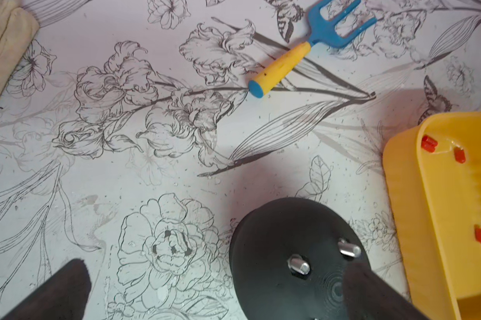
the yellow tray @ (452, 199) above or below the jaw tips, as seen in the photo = above
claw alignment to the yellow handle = 3.0 in right / 0.1 in up
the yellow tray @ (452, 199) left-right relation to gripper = right
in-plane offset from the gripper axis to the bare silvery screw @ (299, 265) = 2.2 in right / 2.9 in down
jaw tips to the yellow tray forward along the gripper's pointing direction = 8.5 in
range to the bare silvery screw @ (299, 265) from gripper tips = 4.4 in
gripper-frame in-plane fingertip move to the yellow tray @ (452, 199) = 12.6 in right / 6.1 in down
